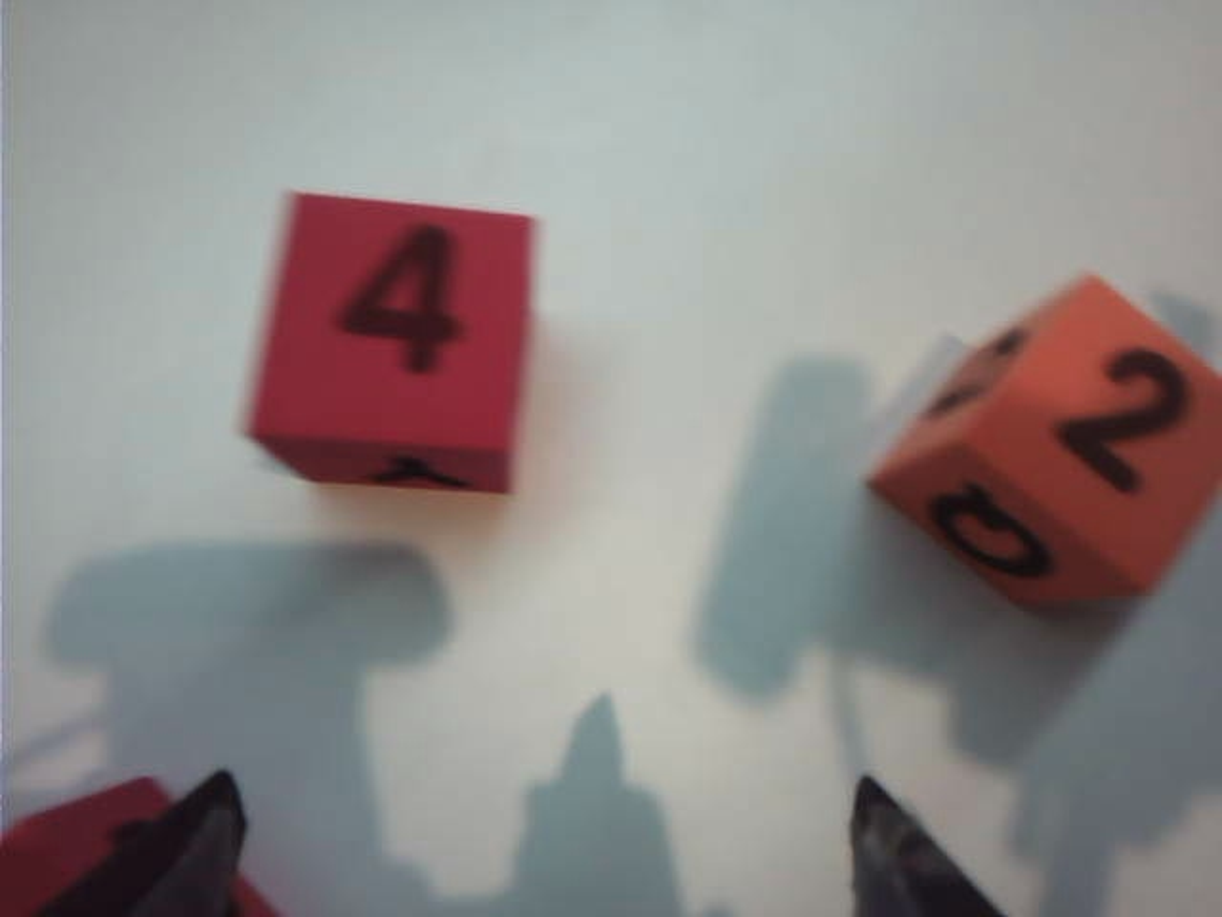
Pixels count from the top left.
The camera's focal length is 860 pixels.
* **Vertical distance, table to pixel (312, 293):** 2 in
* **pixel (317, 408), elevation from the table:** 2 in
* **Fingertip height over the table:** 4 in
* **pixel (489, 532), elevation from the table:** 0 in
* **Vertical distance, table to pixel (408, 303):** 2 in
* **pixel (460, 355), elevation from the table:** 2 in
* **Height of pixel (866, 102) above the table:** 0 in
